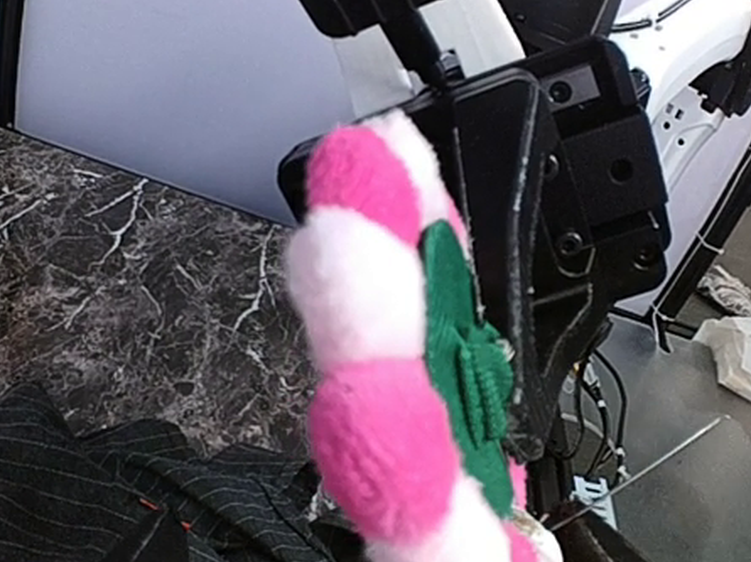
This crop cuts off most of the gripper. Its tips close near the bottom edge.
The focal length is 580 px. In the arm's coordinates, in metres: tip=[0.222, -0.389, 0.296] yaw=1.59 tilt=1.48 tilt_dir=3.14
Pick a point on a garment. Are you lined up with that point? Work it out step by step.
Garment: at (44, 502)
Spot straight below the gripper: (358, 543)
Offset right in the picture ~ -0.101 m
Offset up in the picture ~ 0.074 m
Picture right, in the arm's axes = (cos(yaw), sin(yaw)) = (cos(1.59), sin(1.59)) = (-0.019, 1.000)
Picture up, in the arm's axes = (-sin(yaw), cos(yaw)) = (-1.000, -0.019)
Move = offset right * picture right + offset up * picture up = -0.101 * (-0.019, 1.000) + 0.074 * (-1.000, -0.019) = (-0.072, -0.102) m
Goal = tip + move = (0.222, -0.389) + (-0.072, -0.102) = (0.150, -0.491) m
Length of the move = sqrt((-0.072)**2 + (-0.102)**2) = 0.125 m
Lined up (within 0.02 m)? 0.125 >= 0.02, so no
